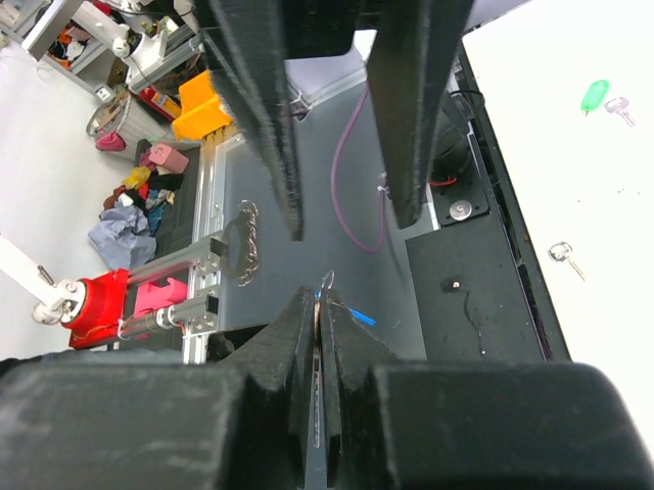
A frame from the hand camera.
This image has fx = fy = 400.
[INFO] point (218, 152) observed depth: 93 cm.
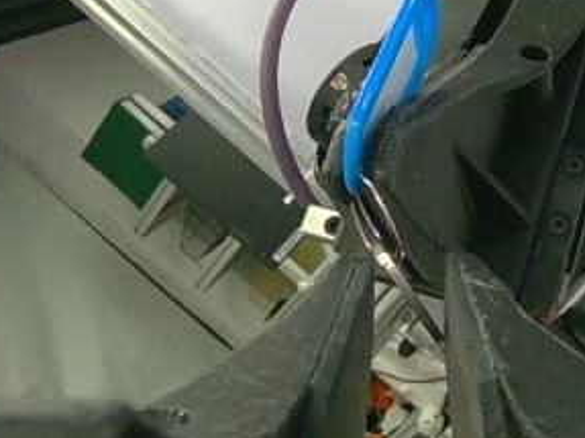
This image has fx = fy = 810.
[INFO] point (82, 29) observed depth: 407 cm.
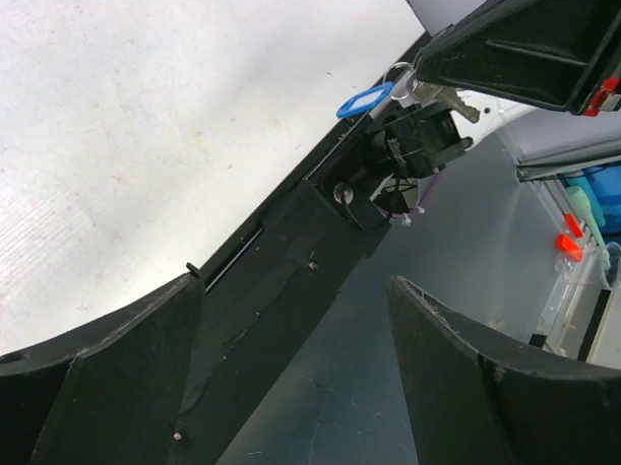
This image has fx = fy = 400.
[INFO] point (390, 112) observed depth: 57 cm.
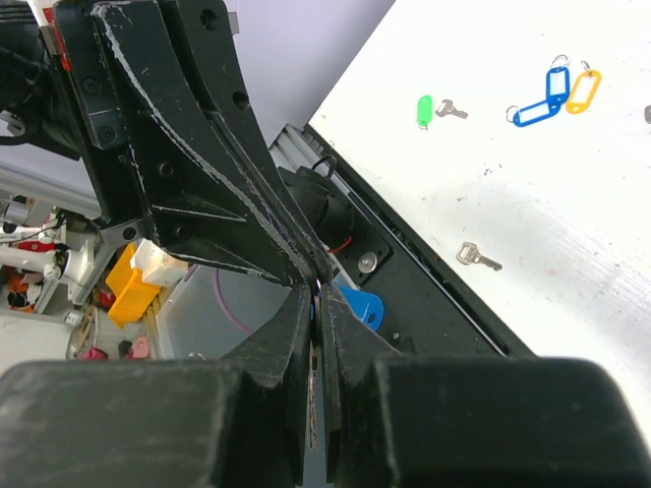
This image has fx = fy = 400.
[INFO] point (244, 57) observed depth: 67 cm.
